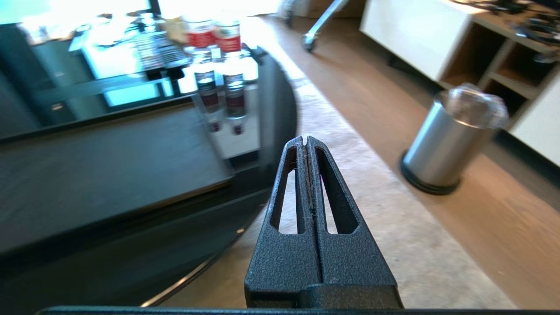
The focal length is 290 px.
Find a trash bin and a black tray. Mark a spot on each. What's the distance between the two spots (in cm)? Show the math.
Trash bin: pixel (450, 140), depth ~ 88.5 cm
Black tray: pixel (100, 153), depth ~ 47.1 cm
Offset across the image ~ 83.0 cm
Depth offset = 88.5 - 47.1 = 41.4 cm
Distance = sqrt(offset across the image**2 + depth offset**2) = sqrt(83.0**2 + 41.4**2) = 92.8 cm
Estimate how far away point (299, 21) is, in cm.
199.2
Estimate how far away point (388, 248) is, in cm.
87.5
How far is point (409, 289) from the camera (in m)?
0.796
